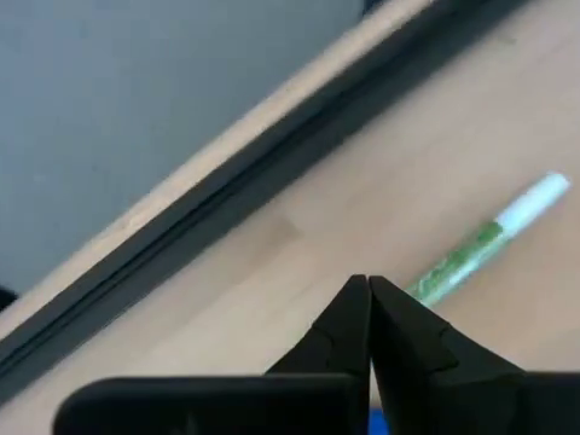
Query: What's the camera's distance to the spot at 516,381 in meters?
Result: 0.034m.
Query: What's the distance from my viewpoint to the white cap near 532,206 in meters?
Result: That's 0.139m.
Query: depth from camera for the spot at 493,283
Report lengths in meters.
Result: Depth: 0.145m.
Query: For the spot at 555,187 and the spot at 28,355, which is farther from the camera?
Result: The spot at 28,355, I'd say.
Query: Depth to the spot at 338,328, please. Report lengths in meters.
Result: I'd estimate 0.073m.
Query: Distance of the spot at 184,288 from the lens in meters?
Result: The depth is 0.163m.
